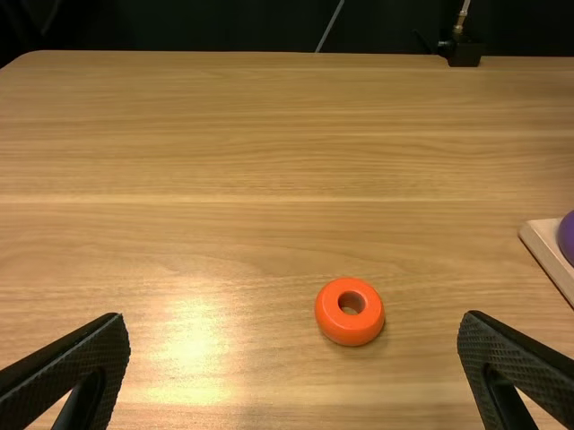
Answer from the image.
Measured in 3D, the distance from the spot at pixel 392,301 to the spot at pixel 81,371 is 0.21 m.
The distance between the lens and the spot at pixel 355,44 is 0.58 m.
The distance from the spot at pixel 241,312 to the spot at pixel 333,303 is 0.06 m.
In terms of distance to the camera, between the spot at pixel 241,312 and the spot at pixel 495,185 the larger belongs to the spot at pixel 495,185.
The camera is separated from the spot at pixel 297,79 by 0.49 m.
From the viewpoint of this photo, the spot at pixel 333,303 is 0.21 m away.
